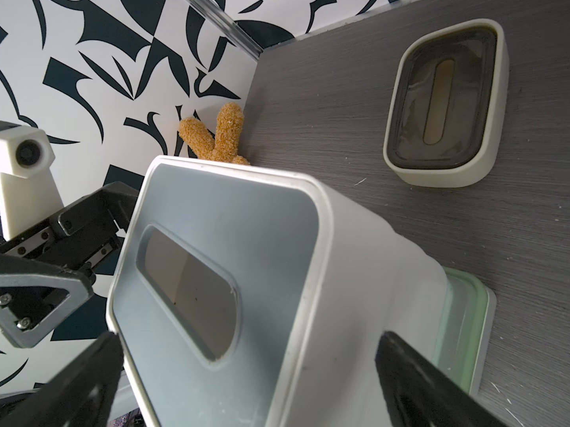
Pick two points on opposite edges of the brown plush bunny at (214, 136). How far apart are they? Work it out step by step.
Real size ≈ 16.2 cm
Edge pixels: (184, 140), (240, 133)
Apparent size = √((240 − 184)² + (140 − 133)²) = 56 px
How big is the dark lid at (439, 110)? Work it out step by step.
Real size ≈ 18.1 cm
Edge pixels: (430, 169), (452, 33)
Apparent size = √((452 − 430)² + (169 − 33)²) = 138 px
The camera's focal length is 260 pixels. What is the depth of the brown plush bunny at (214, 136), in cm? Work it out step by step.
Depth = focal length × real size / apparent size = 260 × 16.2 / 56 = 75.2 cm
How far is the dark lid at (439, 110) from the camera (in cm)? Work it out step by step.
Depth = focal length × real size / apparent size = 260 × 18.1 / 138 = 34.1 cm
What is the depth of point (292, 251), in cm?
9.5
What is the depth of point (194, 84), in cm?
77.1
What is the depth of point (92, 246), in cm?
25.7
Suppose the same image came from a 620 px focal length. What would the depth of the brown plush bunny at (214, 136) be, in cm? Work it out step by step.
Depth = focal length × real size / apparent size = 620 × 16.2 / 56 = 179.4 cm
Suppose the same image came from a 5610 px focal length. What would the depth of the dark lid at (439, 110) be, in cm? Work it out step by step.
Depth = focal length × real size / apparent size = 5610 × 18.1 / 138 = 735.8 cm
